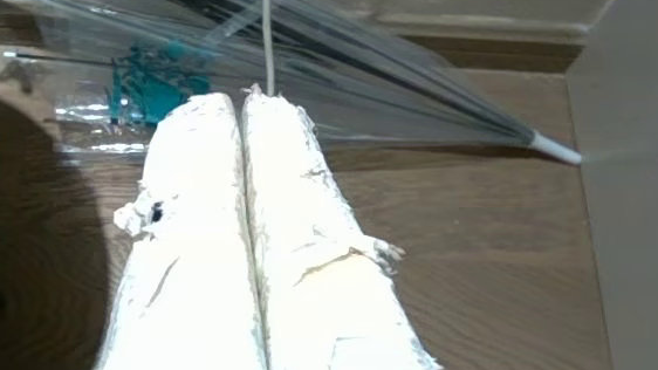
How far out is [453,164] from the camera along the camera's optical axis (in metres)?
0.86

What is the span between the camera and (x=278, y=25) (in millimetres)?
710

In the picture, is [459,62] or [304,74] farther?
[459,62]

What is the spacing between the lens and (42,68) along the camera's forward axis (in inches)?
31.23

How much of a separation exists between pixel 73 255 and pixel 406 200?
0.36m

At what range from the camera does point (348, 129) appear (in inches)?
31.62

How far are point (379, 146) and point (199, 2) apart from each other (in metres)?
0.26

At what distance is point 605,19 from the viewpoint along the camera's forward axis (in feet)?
2.79

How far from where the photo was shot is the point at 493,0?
32.77 inches

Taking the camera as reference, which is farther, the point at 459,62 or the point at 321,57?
the point at 459,62

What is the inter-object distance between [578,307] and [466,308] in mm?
113

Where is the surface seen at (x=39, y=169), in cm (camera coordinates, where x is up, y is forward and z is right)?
(1.7, 75.7, -30.9)

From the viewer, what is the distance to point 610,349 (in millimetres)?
810

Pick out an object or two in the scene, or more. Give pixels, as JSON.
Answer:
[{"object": "clear umbrella", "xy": [239, 21]}]

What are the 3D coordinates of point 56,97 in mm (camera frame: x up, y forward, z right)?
(94, 764, -292)

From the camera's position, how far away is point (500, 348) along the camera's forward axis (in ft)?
2.60

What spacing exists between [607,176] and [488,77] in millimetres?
173
